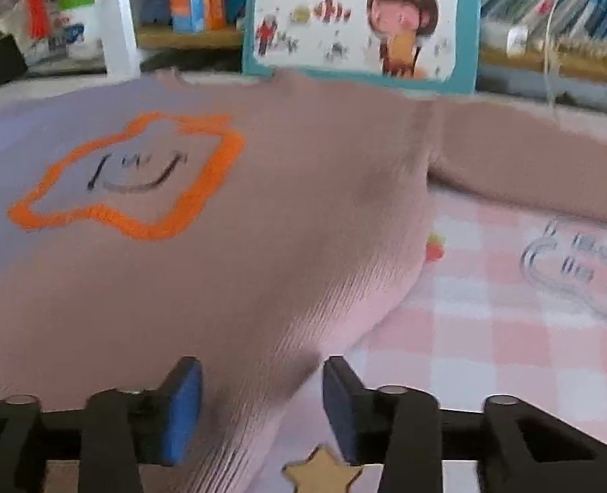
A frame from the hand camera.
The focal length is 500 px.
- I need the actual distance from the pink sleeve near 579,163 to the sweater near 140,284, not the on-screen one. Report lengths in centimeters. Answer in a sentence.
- The real-world distance between the pink sleeve near 579,163 and the sweater near 140,284 is approximately 30.0 cm.
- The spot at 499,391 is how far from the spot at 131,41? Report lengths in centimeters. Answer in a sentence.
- The distance of the spot at 131,41 from the spot at 499,391 is about 56.1 cm.
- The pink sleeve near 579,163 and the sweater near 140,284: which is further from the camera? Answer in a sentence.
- Checking the pink sleeve near 579,163 against the sweater near 140,284, the farther from the camera turns out to be the pink sleeve.
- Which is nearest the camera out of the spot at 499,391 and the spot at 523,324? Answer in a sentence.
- Between the spot at 523,324 and the spot at 499,391, the nearer to the camera turns out to be the spot at 499,391.
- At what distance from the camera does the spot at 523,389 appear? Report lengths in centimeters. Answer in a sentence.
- From where the picture was taken, the spot at 523,389 is about 17.7 cm away.
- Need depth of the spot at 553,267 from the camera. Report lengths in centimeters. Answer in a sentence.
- The distance from the camera to the spot at 553,267 is 23.8 cm.
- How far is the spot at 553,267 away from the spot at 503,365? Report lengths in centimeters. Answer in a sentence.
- The vector from the spot at 553,267 to the spot at 503,365 has a length of 7.9 cm.
